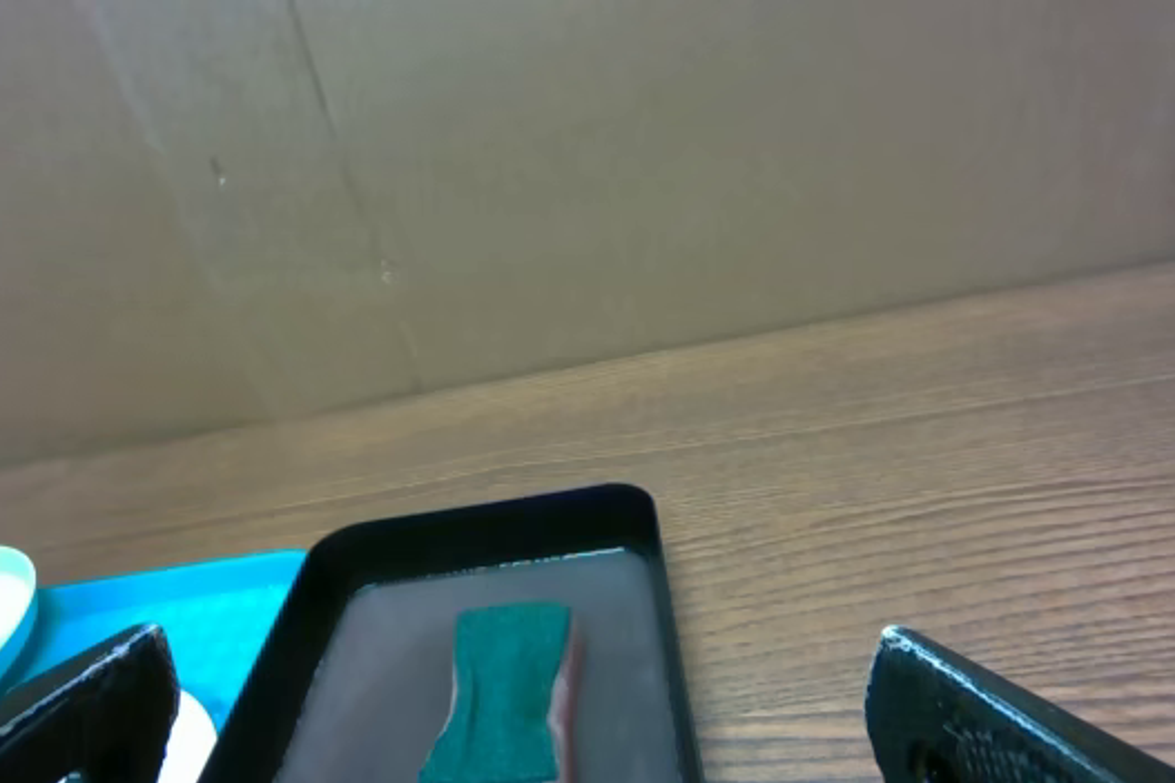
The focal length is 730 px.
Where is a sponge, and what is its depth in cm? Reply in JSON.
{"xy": [496, 761], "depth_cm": 25.4}
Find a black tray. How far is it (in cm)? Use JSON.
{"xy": [348, 683], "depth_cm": 35.1}
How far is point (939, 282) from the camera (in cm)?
57.4
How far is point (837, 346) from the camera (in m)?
0.553
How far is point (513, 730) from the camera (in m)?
0.264
